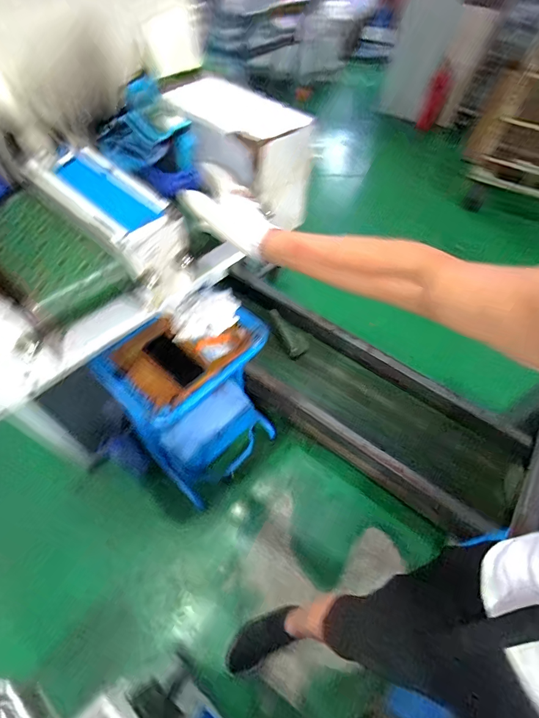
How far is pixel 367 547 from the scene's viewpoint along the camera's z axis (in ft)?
3.884

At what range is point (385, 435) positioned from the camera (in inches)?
49.55

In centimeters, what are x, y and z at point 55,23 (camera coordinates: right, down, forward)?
(-30.4, -47.8, 50.0)

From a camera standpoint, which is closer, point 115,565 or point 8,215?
point 8,215

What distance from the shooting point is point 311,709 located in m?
0.915

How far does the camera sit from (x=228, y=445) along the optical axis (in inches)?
49.07

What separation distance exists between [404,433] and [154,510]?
893mm

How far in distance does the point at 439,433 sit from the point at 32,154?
1332mm

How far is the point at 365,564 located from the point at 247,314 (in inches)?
35.76

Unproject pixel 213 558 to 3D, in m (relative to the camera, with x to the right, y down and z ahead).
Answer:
(-0.178, 0.635, 1.116)

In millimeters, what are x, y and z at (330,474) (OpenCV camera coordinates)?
(224, 424, 1293)

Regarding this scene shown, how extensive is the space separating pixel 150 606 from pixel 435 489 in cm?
91.6

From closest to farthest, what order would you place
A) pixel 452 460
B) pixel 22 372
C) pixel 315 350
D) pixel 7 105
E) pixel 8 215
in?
1. pixel 22 372
2. pixel 7 105
3. pixel 8 215
4. pixel 452 460
5. pixel 315 350

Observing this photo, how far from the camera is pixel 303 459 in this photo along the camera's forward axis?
1306 mm

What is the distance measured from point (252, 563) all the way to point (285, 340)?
777 mm

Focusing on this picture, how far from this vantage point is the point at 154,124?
0.562 meters

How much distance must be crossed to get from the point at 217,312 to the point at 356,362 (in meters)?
0.670

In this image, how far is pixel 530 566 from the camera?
44.3 cm

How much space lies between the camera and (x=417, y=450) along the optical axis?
1227mm

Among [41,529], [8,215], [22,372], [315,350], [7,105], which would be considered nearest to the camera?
[22,372]

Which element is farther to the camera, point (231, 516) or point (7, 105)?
point (231, 516)

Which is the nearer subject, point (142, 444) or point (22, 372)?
point (22, 372)

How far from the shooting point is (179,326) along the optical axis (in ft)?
2.855
